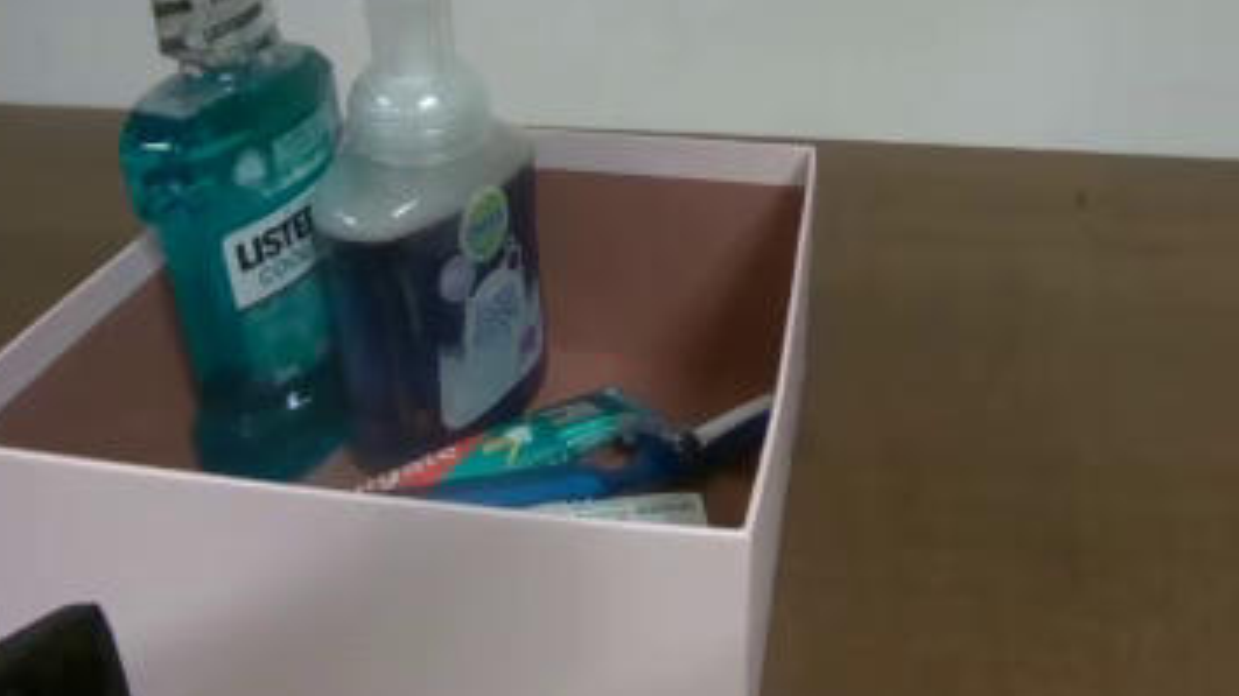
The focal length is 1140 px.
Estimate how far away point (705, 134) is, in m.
0.642
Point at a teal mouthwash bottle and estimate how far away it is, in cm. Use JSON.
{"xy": [243, 222], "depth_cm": 32.8}
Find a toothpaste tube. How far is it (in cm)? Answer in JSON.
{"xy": [558, 456], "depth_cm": 36.9}
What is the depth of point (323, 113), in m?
0.346
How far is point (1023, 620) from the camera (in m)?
0.324
